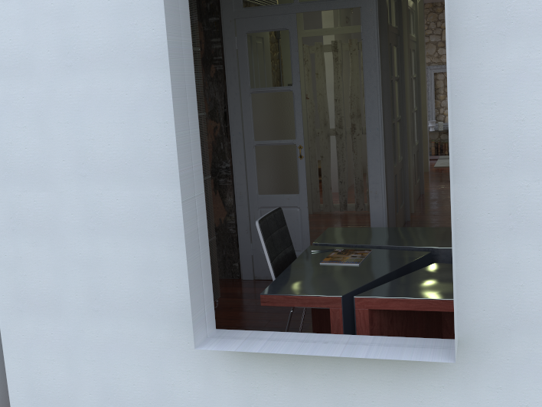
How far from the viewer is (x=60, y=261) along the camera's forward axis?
292 cm

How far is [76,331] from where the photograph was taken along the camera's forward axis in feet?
9.69

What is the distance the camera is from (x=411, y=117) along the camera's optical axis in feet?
26.4

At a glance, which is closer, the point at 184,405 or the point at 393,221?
the point at 184,405

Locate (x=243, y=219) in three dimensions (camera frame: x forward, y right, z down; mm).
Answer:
(5744, -228, 135)

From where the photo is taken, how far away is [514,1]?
7.15 ft

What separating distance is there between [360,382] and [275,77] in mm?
3338

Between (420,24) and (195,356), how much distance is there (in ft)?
31.0

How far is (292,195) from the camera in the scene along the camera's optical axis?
559cm

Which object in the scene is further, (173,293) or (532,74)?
(173,293)

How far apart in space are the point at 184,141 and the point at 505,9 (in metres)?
1.20

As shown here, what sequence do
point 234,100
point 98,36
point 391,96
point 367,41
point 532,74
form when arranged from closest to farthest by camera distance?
point 532,74 → point 98,36 → point 367,41 → point 234,100 → point 391,96

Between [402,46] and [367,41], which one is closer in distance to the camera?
[367,41]

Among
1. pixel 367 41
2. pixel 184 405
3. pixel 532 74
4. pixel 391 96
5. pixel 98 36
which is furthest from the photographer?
pixel 391 96

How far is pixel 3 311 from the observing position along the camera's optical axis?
3.06m

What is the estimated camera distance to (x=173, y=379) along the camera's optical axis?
285 centimetres

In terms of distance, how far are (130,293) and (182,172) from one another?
2.19ft

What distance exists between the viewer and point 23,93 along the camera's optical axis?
9.24 feet

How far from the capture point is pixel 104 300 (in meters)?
2.88

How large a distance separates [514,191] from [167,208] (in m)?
1.31

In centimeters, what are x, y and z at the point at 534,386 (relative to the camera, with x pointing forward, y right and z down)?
(240, 94, 65)

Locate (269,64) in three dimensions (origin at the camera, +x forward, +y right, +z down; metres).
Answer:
(5.45, -0.01, -1.13)

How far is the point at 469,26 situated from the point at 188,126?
106cm
